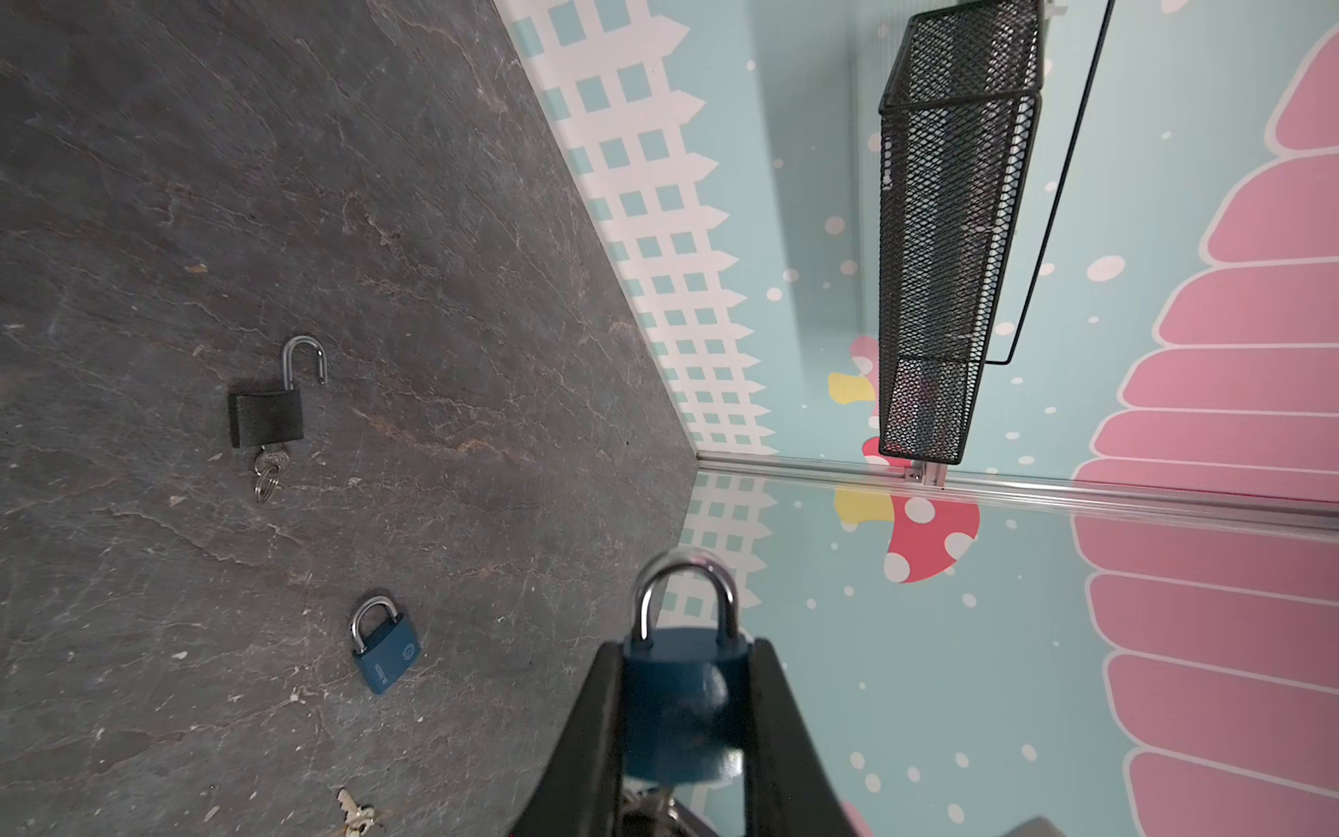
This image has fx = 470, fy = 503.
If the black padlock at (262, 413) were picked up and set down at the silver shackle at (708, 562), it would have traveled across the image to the right.
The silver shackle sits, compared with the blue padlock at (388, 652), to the right in the photo.
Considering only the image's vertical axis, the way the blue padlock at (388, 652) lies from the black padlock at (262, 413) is down.
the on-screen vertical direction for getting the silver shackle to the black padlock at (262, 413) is up
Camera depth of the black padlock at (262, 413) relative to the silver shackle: farther.
